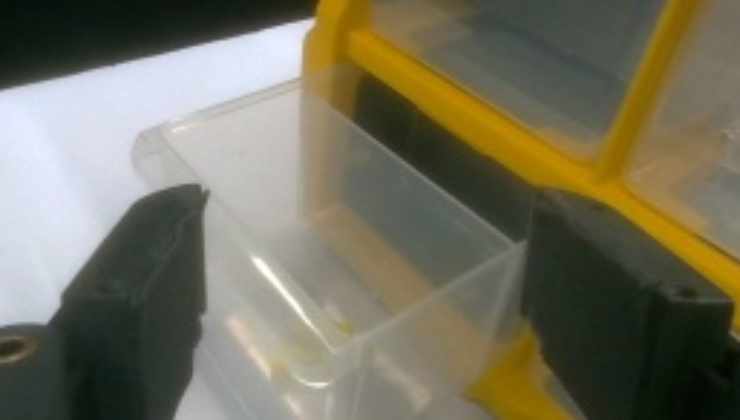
- Can you tell me whether the surface at (x=329, y=217) or the surface at (x=12, y=346) is closer to the camera?
= surface at (x=12, y=346)
- Is the surface at (x=660, y=332) more distant from the camera than 0.04 m? Write 1 for yes and 0 for no.
= 1
- What's the camera's distance to the surface at (x=439, y=148)? Report lengths in m. Number only.
= 0.255
